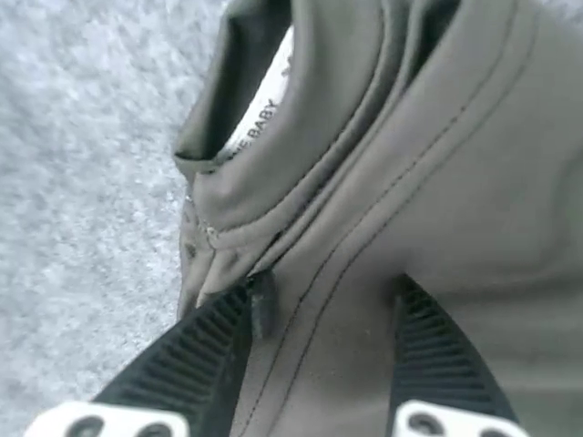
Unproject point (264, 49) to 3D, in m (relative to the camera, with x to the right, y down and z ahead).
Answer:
(-0.009, -0.042, 0.101)

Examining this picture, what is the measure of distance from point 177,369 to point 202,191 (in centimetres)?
4.6

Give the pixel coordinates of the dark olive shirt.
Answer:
(410,137)

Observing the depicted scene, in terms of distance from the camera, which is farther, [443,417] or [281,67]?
[281,67]

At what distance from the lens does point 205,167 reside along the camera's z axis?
0.110 m

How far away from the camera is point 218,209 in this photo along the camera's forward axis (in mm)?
113

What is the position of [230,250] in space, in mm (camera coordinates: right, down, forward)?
(-20, 9, 120)

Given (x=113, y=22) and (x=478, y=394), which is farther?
(x=113, y=22)

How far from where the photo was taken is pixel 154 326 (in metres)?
0.140

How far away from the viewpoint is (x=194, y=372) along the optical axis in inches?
3.47

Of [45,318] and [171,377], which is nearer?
[171,377]

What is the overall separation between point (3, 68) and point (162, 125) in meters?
0.043

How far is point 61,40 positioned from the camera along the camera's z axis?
105 millimetres

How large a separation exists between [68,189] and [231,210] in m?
0.050

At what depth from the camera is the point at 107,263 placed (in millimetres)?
131

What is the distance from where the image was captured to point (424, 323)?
4.11 inches

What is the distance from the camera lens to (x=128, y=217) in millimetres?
125
